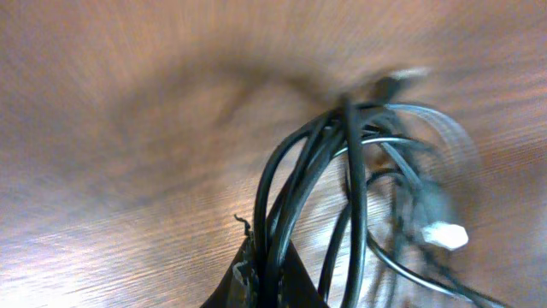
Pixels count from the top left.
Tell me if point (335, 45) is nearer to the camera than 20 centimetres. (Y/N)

Y

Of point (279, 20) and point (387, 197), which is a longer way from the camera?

point (387, 197)

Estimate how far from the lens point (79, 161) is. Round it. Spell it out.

ten centimetres

